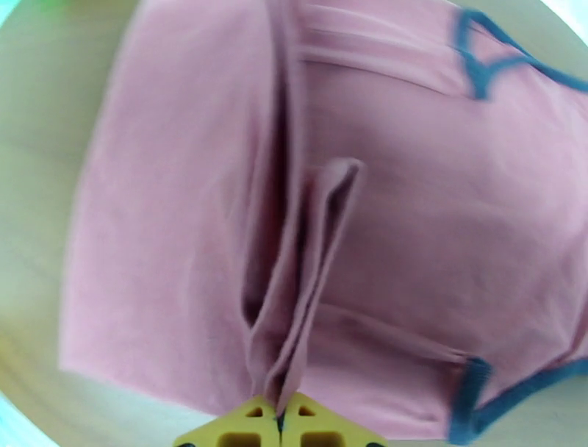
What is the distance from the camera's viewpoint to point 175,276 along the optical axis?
16.0cm

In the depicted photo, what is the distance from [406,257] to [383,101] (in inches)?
3.74

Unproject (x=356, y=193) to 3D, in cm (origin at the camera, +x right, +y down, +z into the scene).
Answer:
(3.8, -2.8, 16.3)

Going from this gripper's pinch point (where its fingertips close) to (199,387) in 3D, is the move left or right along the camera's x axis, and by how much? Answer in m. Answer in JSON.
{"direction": "left", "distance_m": 0.050}

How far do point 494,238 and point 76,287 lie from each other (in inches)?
10.47

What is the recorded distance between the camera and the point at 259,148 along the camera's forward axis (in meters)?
0.16

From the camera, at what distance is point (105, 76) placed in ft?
0.56

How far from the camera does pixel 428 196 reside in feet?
0.53

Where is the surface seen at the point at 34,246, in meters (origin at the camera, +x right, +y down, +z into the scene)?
(-0.179, 0.001, 0.163)

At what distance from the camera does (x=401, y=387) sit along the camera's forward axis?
0.15m

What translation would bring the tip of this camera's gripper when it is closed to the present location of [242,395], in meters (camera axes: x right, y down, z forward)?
(-0.025, 0.034, 0.064)

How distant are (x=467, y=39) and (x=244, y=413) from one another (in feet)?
0.94

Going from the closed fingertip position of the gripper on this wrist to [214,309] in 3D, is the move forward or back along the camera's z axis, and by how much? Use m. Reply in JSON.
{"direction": "forward", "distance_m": 0.068}

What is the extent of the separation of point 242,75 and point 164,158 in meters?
0.07

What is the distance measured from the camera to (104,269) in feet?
0.53

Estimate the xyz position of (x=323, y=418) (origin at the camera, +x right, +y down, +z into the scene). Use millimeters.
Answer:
(10, 46, 72)

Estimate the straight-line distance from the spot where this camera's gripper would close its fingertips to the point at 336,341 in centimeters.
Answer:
7.0

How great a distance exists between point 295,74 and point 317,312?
5.49 inches

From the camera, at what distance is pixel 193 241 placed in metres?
0.16

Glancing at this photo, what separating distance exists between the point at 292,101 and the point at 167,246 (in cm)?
10.8

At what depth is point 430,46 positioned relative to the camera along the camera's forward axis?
0.559ft

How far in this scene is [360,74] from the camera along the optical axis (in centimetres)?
16.9
